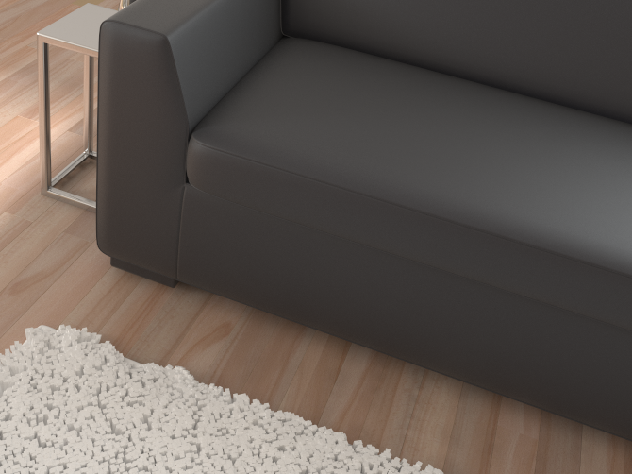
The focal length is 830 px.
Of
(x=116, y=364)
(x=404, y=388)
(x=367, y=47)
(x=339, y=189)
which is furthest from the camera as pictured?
(x=367, y=47)

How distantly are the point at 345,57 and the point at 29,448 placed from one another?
1.11m

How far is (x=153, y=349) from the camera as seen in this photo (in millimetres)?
1815

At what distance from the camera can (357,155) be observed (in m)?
1.65

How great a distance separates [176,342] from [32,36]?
62.5 inches

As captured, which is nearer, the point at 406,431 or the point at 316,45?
the point at 406,431

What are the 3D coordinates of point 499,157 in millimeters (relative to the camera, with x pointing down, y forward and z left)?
(-166, 1724, -379)

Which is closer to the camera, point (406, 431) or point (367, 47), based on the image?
point (406, 431)

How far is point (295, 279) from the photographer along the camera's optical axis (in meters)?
1.79

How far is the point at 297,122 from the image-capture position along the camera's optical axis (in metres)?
1.72

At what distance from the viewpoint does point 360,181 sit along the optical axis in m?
1.60

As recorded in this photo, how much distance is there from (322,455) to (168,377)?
1.15 ft

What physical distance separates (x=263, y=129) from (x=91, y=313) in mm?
584

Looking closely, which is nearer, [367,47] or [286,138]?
[286,138]

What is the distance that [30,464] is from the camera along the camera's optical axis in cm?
151

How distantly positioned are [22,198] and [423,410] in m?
1.15

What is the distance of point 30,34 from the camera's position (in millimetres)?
2907

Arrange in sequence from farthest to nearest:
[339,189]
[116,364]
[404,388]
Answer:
[404,388] → [116,364] → [339,189]

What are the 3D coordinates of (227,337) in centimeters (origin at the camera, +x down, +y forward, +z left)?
(22, 188, 20)

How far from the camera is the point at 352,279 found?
5.70ft

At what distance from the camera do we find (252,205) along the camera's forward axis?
1.68m

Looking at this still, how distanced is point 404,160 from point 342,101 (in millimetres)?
243

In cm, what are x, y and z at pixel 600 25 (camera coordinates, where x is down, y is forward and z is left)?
(-49, 190, -66)
